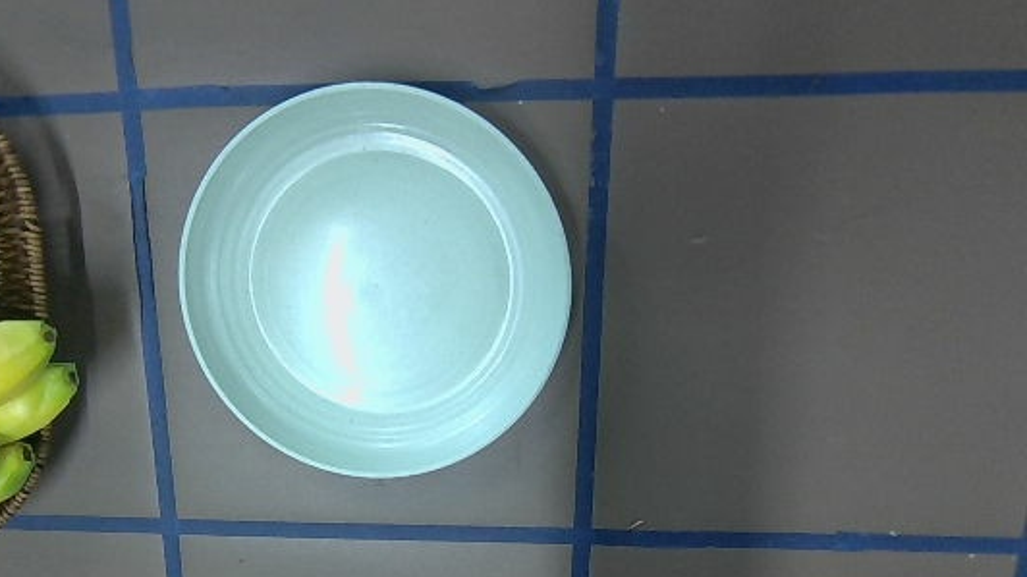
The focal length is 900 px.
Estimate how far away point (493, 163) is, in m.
0.44
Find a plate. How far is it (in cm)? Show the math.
Pixel: (377, 273)
Edge pixels: (375, 83), (375, 475)
Size in pixels = 475 - 83 = 392 px
True size ≈ 19.8 cm
Depth = focal length * true size / size in pixels = 900 * 19.8 / 392 = 45.5 cm
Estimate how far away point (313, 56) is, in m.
0.45
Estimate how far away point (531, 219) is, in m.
0.44
